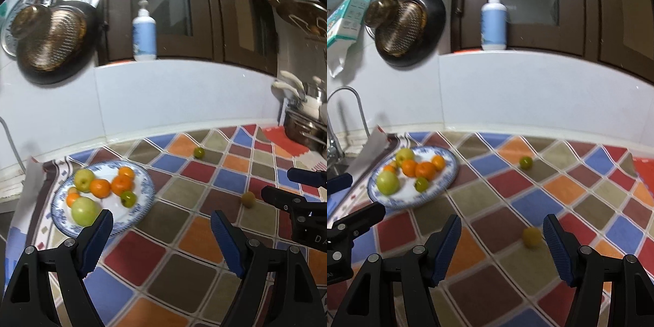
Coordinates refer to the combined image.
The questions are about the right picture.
Operator: the depth at the checkered desk at x=581, y=191? Report lengths in centimetres.
Robot: In this image, the depth of the checkered desk at x=581, y=191 is roughly 28.9 cm.
Operator: the depth at pixel x=598, y=158? Report lengths in centimetres.
Robot: In this image, the depth of pixel x=598, y=158 is roughly 36.0 cm.
Operator: the depth at pixel x=598, y=284? Report lengths in centimetres.
Robot: In this image, the depth of pixel x=598, y=284 is roughly 4.3 cm.
Operator: the depth at pixel x=509, y=282? Report lengths in centimetres.
Robot: In this image, the depth of pixel x=509, y=282 is roughly 16.3 cm.
Operator: the depth at pixel x=609, y=172? Report lengths in centimetres.
Robot: In this image, the depth of pixel x=609, y=172 is roughly 33.5 cm.
Operator: the depth at pixel x=599, y=214? Report lengths in centimetres.
Robot: In this image, the depth of pixel x=599, y=214 is roughly 23.8 cm.
Operator: What distance separates pixel x=486, y=181 from the camera? Report lengths in centimetres.
Robot: The distance between the camera and pixel x=486, y=181 comes out to 32.3 cm.
